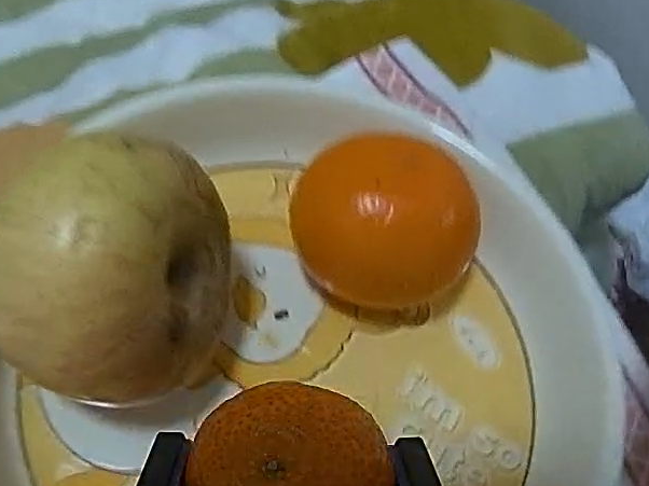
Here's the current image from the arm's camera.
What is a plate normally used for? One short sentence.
It is used for holding or serving food.

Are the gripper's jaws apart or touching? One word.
Apart

What does the bright orange tangerine seen at column 386, row 220 measure across? Answer in centimeters. Just the number.
5.7

Depth estimate for the pale yellow-green apple seen at column 100, row 271, please. Answer in centimeters. Just the number.
14.0

Compute the norm of the vector from the pitted skin seen at column 289, row 484 to the pale yellow-green apple seen at column 100, row 271. Answer in centimeters. Just the number.
6.8

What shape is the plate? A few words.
Round with a raised rim.

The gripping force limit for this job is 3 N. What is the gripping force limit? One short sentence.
The gripping force limit is 3 N.

